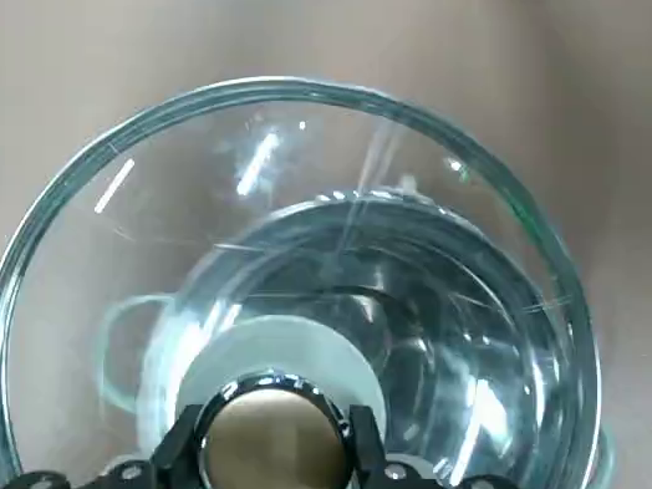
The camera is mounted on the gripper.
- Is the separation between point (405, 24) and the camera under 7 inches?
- No
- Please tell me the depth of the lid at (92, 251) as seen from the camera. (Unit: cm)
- Roughly 36.0 centimetres from the viewpoint.
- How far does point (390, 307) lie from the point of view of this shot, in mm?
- Somewhere near 262 millimetres.
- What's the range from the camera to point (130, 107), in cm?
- It's about 39.2 centimetres away.
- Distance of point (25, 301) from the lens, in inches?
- It's 14.0 inches away.
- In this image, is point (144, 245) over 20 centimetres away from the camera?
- Yes
